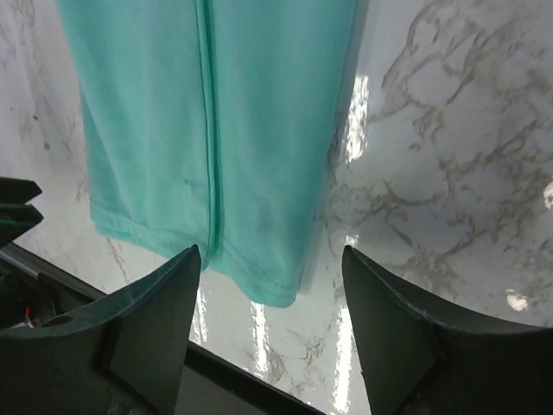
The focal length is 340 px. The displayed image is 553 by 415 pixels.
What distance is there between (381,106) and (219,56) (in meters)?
0.079

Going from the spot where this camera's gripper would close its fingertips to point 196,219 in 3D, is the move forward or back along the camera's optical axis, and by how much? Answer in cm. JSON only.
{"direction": "forward", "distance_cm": 4.8}

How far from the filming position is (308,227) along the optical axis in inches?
6.45

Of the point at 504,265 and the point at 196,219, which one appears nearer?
the point at 504,265

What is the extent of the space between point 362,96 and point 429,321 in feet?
0.306

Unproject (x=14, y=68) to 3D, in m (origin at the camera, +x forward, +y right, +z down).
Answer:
(0.285, -0.222, -0.119)

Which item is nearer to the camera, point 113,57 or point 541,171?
point 541,171

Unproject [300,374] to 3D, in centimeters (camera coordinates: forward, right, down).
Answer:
(20.7, 1.6, 10.2)

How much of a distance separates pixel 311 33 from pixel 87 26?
0.144m

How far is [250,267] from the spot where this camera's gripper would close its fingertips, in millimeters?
40

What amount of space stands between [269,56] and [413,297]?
0.360 feet

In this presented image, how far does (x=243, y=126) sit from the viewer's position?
0.521 feet

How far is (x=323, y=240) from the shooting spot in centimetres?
16.6

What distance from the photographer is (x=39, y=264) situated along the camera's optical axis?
39.8cm

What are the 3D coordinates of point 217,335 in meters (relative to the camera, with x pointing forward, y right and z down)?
(0.243, -0.042, 0.092)

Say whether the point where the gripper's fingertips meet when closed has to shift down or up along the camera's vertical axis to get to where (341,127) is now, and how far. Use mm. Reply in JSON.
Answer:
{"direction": "up", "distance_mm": 55}

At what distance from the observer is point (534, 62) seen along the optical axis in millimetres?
103

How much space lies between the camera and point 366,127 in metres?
0.137

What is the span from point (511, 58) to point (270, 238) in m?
0.119

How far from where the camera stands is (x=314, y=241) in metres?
0.169

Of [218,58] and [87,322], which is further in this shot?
[218,58]

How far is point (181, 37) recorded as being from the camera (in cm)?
16.3

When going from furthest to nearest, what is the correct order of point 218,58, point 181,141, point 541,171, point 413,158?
point 181,141
point 218,58
point 413,158
point 541,171

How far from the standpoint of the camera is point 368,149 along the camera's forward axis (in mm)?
139

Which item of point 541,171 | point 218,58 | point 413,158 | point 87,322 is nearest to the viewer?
point 87,322

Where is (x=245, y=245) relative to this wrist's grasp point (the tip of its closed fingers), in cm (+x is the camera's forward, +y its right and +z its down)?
(3.3, -1.4, -0.1)

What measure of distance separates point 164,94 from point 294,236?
0.102 meters
